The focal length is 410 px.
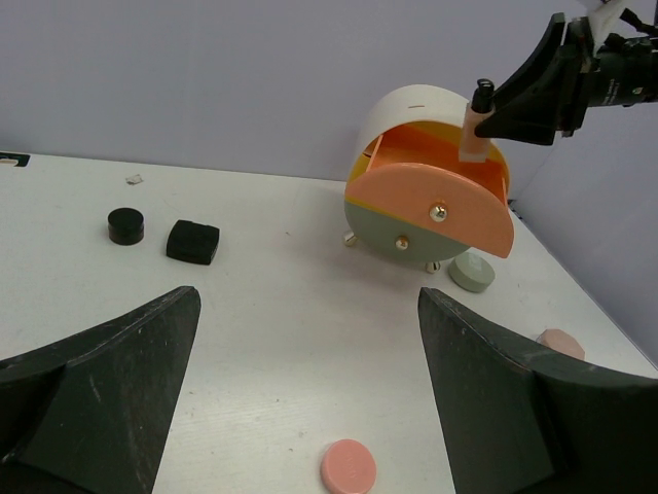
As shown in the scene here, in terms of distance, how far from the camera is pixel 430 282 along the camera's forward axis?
0.69 meters

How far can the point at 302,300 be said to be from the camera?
575 mm

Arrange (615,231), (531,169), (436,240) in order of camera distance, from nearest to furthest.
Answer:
1. (436,240)
2. (615,231)
3. (531,169)

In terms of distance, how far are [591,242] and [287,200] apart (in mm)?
657

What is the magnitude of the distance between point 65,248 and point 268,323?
284 mm

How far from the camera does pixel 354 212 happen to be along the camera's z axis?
577mm

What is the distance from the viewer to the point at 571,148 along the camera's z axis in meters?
0.91

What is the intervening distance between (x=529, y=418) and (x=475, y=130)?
44.2 centimetres

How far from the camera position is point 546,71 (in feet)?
1.24

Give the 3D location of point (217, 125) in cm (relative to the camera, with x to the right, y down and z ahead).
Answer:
(-17.8, -21.6, 69.0)

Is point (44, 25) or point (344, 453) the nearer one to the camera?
point (344, 453)

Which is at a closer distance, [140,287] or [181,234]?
[140,287]

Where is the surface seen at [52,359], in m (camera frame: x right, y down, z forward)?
(-0.054, 0.022, 0.081)

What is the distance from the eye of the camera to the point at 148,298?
50.5 cm

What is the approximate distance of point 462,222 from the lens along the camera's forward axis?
1.562ft

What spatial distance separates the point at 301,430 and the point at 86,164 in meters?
0.54

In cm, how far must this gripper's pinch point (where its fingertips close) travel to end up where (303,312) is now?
41.6

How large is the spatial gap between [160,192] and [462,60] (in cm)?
57.5

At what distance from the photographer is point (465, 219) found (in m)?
0.47

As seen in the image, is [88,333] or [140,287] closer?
[88,333]

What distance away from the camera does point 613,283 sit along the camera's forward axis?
813 millimetres

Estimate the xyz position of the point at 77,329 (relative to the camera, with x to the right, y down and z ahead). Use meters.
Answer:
(-0.274, 0.089, 0.449)

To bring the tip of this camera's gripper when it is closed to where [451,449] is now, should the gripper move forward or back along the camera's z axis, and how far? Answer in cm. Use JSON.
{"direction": "back", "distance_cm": 3.7}

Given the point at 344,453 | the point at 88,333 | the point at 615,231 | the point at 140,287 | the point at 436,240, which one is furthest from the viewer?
the point at 615,231

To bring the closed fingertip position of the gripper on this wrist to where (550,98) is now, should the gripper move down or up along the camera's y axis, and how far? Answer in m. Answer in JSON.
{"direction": "up", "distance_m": 0.166}

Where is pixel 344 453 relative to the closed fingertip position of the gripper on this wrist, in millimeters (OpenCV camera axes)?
(30, 194, 268)
